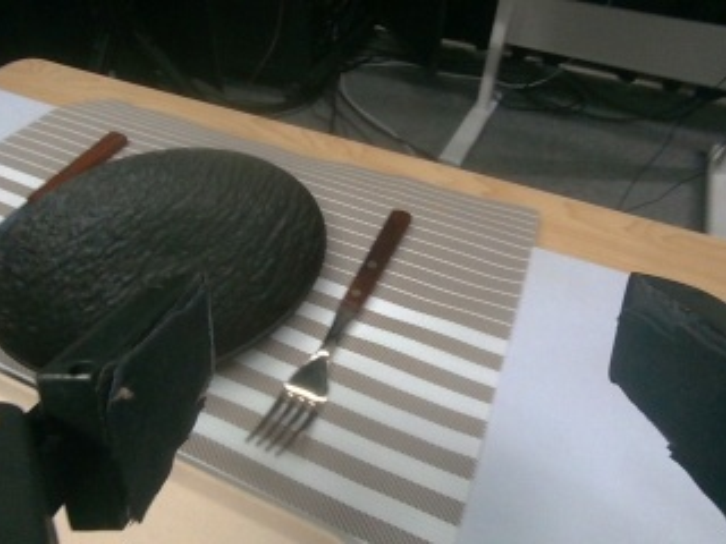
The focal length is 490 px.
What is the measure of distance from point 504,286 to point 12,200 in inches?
14.60

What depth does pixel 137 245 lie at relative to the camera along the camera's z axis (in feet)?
1.091

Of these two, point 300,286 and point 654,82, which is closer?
point 300,286

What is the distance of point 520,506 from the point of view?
235 millimetres

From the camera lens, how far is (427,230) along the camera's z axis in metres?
0.366

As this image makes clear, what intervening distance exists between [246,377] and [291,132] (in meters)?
0.290

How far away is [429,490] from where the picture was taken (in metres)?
0.239

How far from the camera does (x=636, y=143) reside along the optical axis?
1.599 m

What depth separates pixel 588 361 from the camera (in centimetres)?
29.1

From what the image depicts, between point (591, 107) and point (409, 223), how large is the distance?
168.1cm

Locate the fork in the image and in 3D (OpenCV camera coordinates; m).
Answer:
(336, 329), at (-0.016, 0.035, 0.297)

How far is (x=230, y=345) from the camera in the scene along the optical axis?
0.266 m

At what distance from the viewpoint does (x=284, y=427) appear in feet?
0.846

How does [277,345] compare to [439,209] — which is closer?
[277,345]

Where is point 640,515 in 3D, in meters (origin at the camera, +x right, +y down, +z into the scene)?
(0.133, 0.117, 0.234)

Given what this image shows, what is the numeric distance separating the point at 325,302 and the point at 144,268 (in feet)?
0.395

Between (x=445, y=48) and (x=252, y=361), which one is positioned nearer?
(x=252, y=361)

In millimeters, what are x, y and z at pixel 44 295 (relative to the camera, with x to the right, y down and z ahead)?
(-193, 14, 297)
